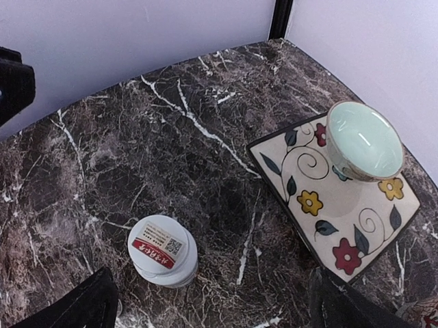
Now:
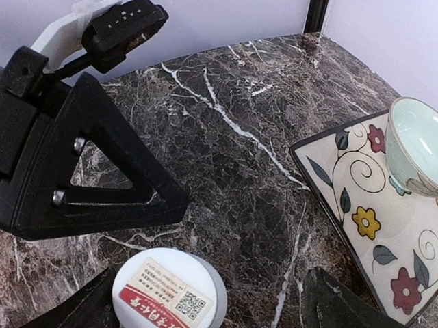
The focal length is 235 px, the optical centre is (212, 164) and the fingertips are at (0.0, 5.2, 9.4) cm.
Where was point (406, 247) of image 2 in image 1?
[347, 221]
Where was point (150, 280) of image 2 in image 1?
[150, 234]
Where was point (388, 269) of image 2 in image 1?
[330, 239]
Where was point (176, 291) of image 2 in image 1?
[165, 239]
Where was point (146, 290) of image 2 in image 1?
[148, 240]
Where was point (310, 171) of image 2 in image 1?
[262, 164]
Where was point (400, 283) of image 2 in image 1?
[342, 250]
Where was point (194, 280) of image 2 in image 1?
[175, 232]
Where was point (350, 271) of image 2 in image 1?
[297, 240]
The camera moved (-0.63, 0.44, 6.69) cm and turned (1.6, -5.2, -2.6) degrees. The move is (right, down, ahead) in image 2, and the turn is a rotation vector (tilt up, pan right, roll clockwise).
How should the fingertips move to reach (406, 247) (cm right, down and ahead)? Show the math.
In image 1: (347, 221)
Lens distortion: too large to triangulate
Depth ≈ 16.5 cm
Right of the camera ≈ 19.0 cm
Down from the camera ≈ 8.1 cm
Offset = (right, down, depth) − fingertips = (19.0, 8.1, 16.5) − (0.0, 5.2, 9.4) = (19.0, 2.9, 7.1) cm
Between the fingers? no
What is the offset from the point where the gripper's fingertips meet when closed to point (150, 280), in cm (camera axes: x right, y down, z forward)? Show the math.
In image 1: (150, 234)
Lens distortion: too large to triangulate
Depth ≈ 7.7 cm
Right of the camera ≈ -2.3 cm
Down from the camera ≈ 4.2 cm
Offset = (right, down, depth) − fingertips = (-2.3, 4.2, 7.7) − (0.0, 5.2, 9.4) = (-2.3, -1.0, -1.7) cm
Between the fingers? maybe
